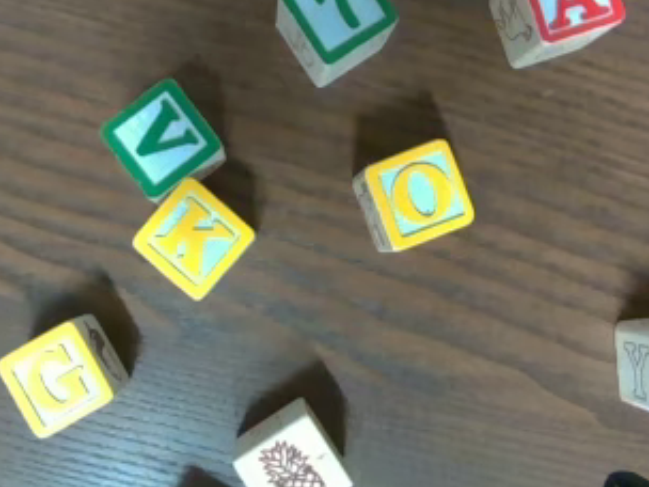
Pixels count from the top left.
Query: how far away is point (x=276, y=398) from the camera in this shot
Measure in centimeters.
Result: roughly 25.6 cm
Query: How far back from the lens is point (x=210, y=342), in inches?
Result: roughly 10.0 in
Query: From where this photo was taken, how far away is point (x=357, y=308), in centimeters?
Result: roughly 26.0 cm
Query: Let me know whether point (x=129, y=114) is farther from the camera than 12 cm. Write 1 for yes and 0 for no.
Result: 1
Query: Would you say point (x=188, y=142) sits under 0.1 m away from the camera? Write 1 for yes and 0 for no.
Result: 0
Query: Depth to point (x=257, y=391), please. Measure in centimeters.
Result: roughly 25.5 cm
